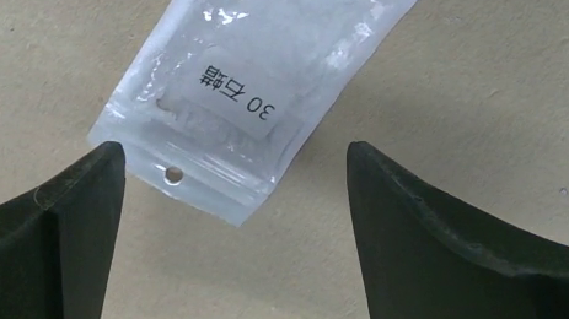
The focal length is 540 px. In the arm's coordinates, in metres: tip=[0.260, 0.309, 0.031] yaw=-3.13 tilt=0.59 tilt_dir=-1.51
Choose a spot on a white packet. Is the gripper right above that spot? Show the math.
White packet: pixel (286, 9)
Going straight down, the gripper lands at: (238, 128)
Offset right in the image ≈ 0.014 m
Offset up in the image ≈ 0.037 m
Image right, in the arm's axes = (cos(yaw), sin(yaw)) = (cos(-3.13), sin(-3.13)) = (-1.000, -0.012)
Image up, in the arm's axes = (-sin(yaw), cos(yaw)) = (0.012, -1.000)
Move = offset right × image right + offset up × image up = 0.014 × (-1.000, -0.012) + 0.037 × (0.012, -1.000) = (-0.014, -0.037) m
Target = tip + move = (0.260, 0.309) + (-0.014, -0.037) = (0.246, 0.272) m
Length of the move = √((-0.014)² + (-0.037)²) = 0.040 m
Lined up (within 0.02 m)? 0.040 ≥ 0.02, so no
